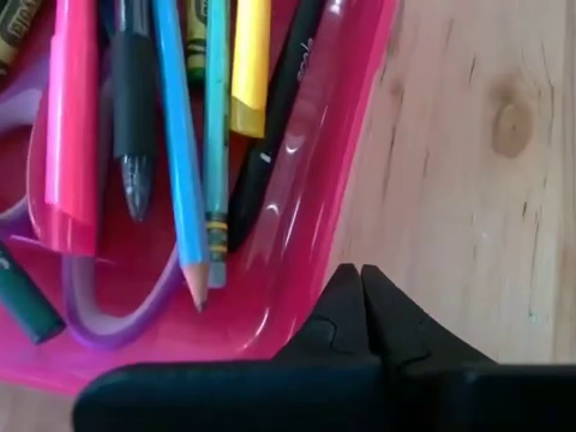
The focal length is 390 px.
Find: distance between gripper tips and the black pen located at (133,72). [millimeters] 87 millimeters.
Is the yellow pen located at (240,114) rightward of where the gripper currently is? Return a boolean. False
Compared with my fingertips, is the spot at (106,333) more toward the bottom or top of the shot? Bottom.
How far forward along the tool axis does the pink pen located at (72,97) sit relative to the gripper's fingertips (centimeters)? 1.1 centimeters.
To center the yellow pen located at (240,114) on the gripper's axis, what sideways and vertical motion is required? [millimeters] Left by 37 millimeters and up by 45 millimeters.
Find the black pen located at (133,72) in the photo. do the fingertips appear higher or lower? Lower.
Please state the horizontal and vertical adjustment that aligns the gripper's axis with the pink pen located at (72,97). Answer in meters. Left by 0.079 meters and up by 0.051 meters.
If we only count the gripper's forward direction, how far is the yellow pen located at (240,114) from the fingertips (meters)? 0.023 meters.
